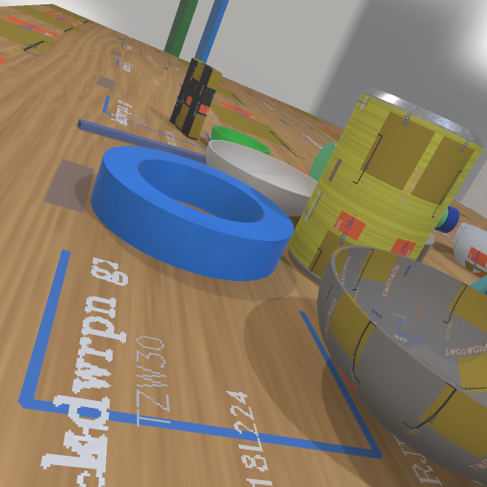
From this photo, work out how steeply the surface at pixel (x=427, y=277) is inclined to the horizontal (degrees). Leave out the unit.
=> 87
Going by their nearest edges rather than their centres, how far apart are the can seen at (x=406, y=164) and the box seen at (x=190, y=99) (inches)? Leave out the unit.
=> 8.4
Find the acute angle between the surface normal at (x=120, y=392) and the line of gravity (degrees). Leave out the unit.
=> 0
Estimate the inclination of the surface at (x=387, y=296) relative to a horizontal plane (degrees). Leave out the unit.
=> 59
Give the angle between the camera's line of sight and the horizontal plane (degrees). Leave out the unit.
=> 20
